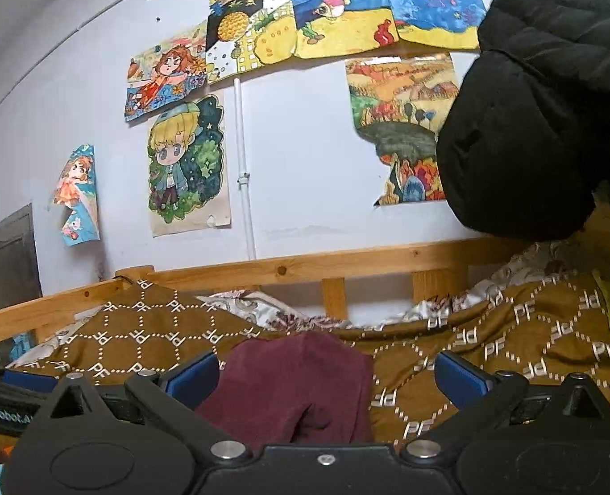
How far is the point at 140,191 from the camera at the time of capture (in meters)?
0.876

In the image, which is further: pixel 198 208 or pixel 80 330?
pixel 198 208

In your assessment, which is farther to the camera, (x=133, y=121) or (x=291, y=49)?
(x=133, y=121)

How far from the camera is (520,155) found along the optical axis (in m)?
0.340

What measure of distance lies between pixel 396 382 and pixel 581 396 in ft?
1.222

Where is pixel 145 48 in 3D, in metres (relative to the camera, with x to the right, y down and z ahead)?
(-0.527, -0.655, 0.858)

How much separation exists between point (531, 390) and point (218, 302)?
678mm

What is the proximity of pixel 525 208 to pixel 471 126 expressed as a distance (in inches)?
5.15

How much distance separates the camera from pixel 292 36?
2.384 feet

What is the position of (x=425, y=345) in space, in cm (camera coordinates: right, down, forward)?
(16.9, 13.6, 43.4)

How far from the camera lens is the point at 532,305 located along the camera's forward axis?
0.375 m

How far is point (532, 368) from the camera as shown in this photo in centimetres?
31.3

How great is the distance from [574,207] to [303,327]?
0.526 metres

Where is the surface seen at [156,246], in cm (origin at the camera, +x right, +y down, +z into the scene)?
(-41.6, -0.8, 87.2)

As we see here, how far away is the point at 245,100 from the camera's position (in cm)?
78.4

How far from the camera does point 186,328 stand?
1.956ft

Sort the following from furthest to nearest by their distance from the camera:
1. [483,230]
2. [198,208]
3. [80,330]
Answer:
1. [198,208]
2. [80,330]
3. [483,230]

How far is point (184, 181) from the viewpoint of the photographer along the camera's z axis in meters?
0.836

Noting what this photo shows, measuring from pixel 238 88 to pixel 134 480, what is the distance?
2.894 ft

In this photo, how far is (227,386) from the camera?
1.483 ft

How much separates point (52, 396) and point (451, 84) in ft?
2.729

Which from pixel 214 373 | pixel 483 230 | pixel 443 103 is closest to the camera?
pixel 214 373

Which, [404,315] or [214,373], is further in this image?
[404,315]
